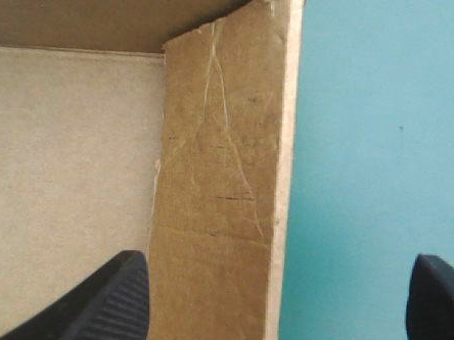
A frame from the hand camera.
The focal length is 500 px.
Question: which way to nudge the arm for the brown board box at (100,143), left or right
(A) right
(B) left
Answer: B

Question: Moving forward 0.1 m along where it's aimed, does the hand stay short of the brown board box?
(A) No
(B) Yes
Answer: B

